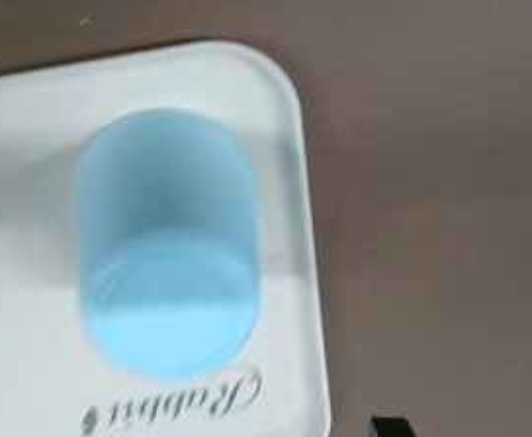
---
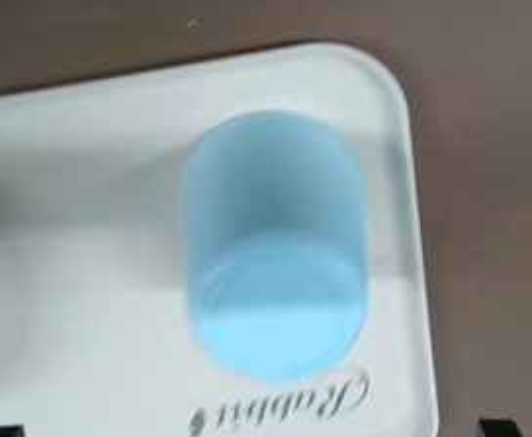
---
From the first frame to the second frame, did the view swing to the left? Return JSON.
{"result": "yes"}
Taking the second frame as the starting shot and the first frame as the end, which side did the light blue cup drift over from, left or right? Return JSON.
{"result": "right"}
